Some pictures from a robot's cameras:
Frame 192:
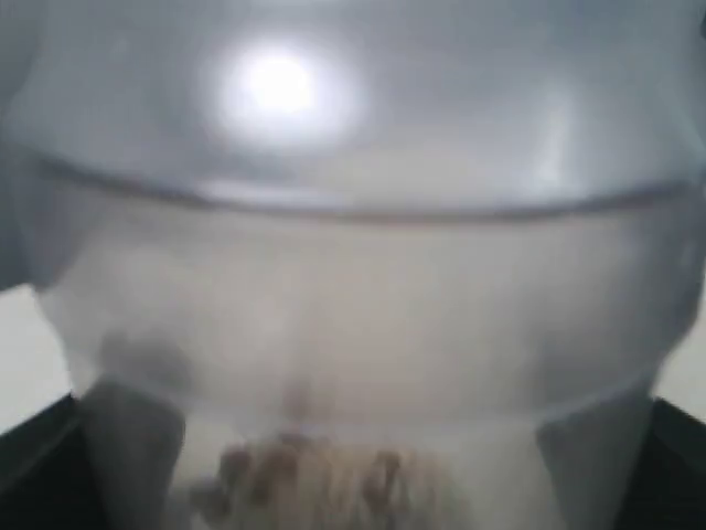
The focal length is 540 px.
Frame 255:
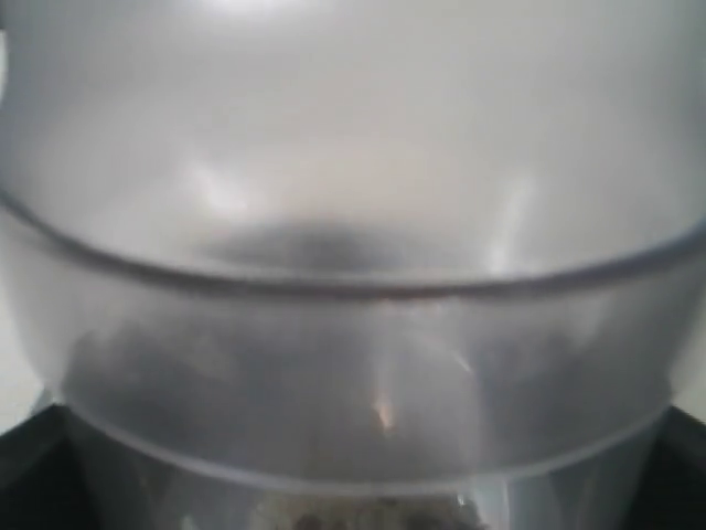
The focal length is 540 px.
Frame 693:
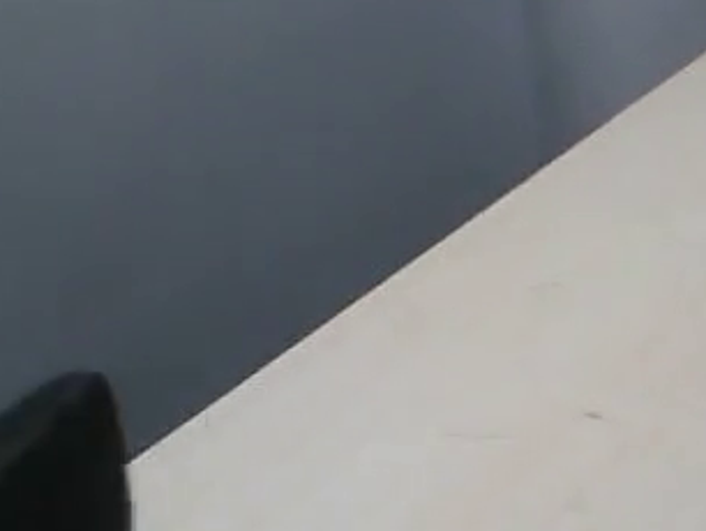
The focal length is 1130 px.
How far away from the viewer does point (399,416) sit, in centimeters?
56.3 cm
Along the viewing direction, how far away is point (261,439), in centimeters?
57.5 cm
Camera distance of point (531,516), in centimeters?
48.0 cm
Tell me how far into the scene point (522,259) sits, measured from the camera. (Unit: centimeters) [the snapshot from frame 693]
65.6 cm
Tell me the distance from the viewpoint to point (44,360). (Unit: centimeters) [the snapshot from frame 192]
41.1 cm
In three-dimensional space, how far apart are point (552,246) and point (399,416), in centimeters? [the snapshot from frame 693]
15.7 cm
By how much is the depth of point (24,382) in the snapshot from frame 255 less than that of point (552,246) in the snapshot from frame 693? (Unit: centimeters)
39.7 cm
